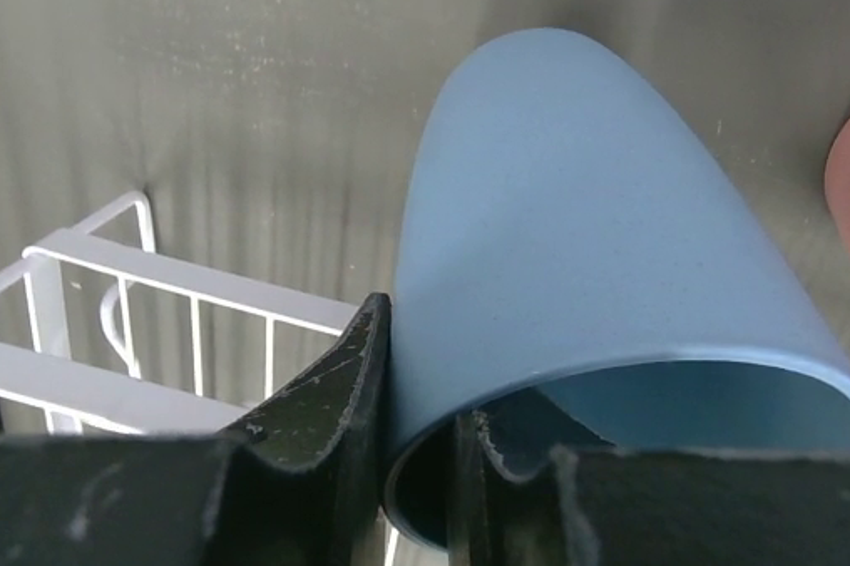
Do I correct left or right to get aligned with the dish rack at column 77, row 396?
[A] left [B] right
[A]
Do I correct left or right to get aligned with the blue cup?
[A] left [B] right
[B]
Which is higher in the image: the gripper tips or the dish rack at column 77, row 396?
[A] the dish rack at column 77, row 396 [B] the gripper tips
[B]
